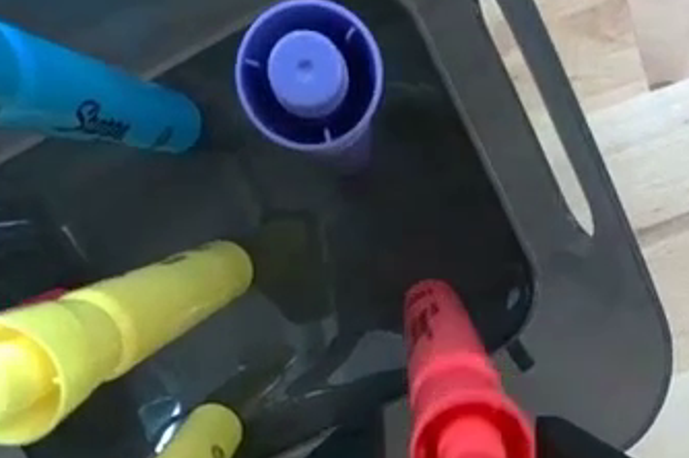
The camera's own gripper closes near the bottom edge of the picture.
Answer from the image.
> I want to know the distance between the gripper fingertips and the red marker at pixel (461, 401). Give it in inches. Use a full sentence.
From the fingertips, the distance to the red marker at pixel (461, 401) comes to 0.7 in.
